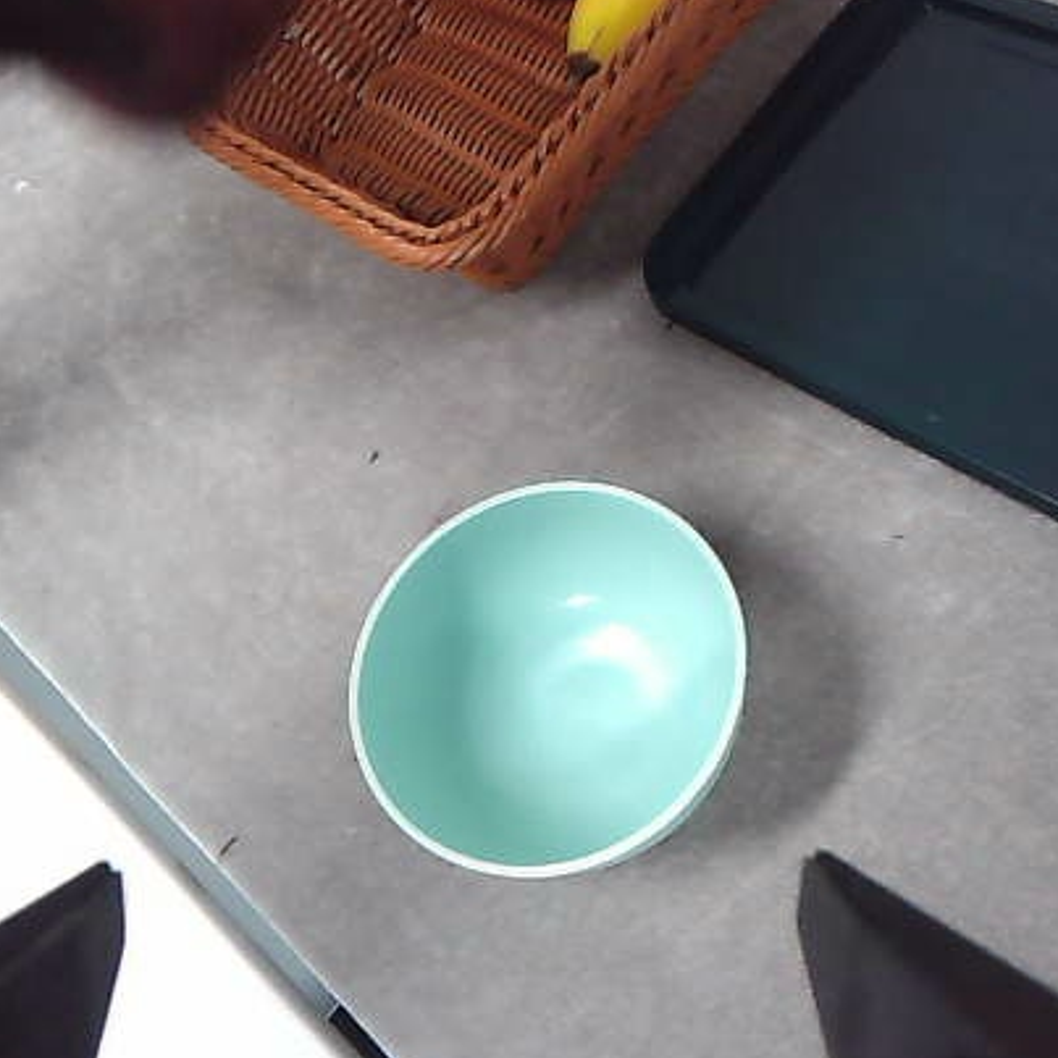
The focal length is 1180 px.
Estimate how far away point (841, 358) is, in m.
0.401
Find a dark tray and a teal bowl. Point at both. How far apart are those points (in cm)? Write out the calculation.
Dark tray: at (993, 227), depth ~ 39.8 cm
Teal bowl: at (550, 660), depth ~ 39.5 cm
Offset across the image ~ 20.8 cm
Depth offset = 39.8 - 39.5 = 0.3 cm
Total distance = sqrt(offset across the image**2 + depth offset**2) = sqrt(20.8**2 + 0.3**2) = 20.8 cm
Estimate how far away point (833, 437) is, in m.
0.395
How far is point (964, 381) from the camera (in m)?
0.381
